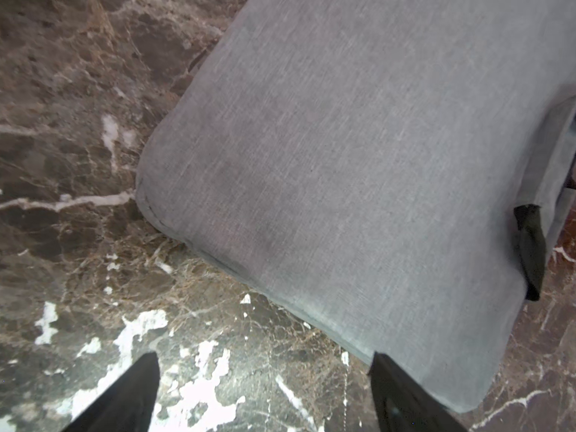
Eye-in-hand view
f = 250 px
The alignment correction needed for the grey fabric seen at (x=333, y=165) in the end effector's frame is 4cm to the right and 5cm up.
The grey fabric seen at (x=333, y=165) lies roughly 11cm from the fingertips.
